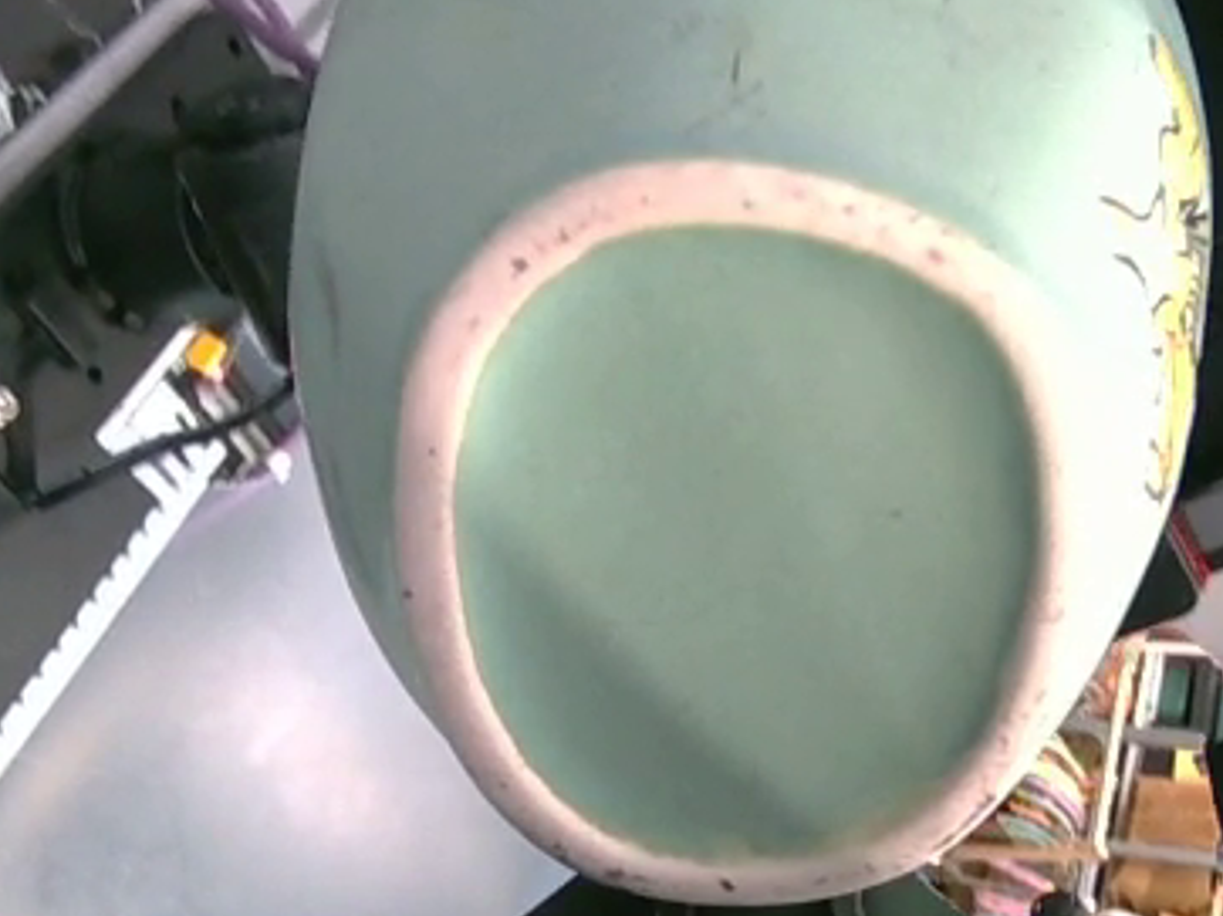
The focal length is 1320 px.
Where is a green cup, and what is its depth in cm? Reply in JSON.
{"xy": [755, 241], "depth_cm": 7.0}
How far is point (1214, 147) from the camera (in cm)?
17.7
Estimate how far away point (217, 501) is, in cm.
51.2
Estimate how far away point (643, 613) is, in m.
0.082
